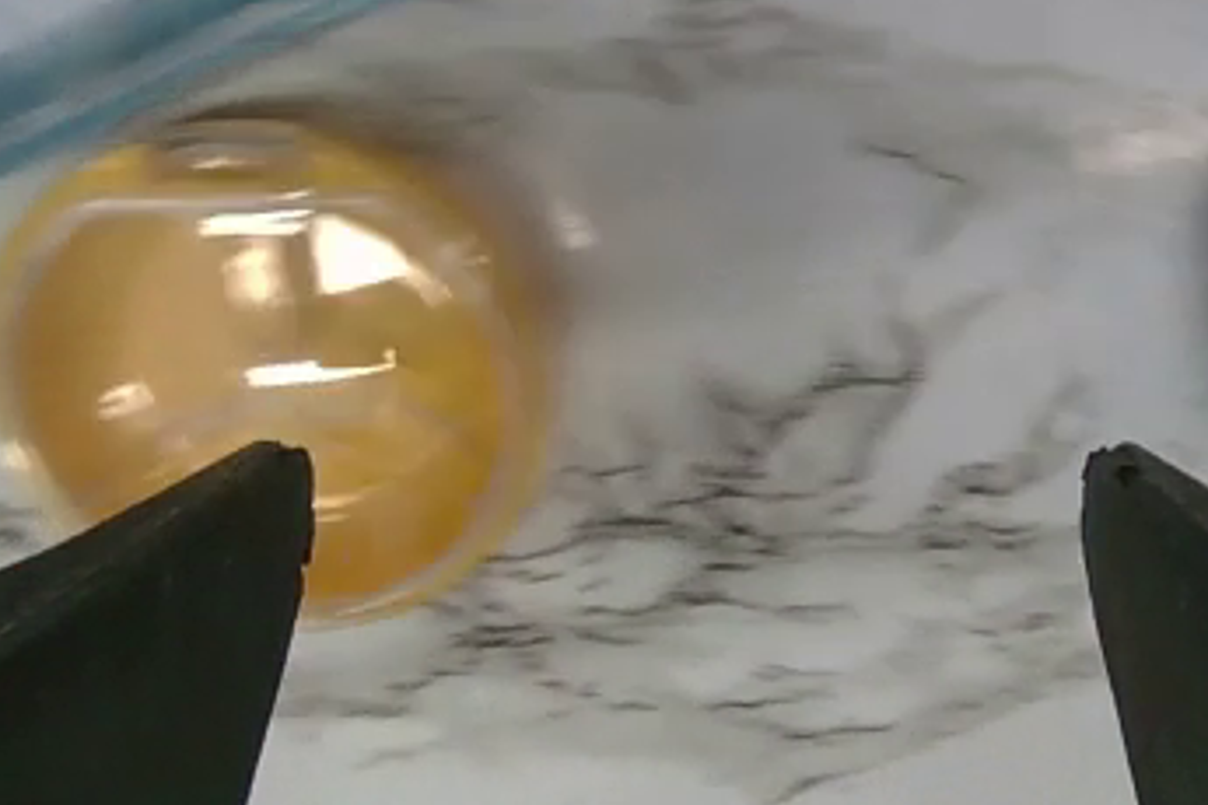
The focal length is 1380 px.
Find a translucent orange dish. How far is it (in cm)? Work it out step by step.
Pixel: (239, 281)
Endpoints: (6, 246), (540, 456)
Span in the image = √((540 − 6)² + (456 − 246)²) = 574 px
Real span ≈ 7.3 cm
Distance = focal length × real span / span in the image = 1380 × 7.3 / 574 = 17.6 cm
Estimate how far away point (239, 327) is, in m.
0.18
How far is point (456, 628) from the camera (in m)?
0.22
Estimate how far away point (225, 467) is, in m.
0.13
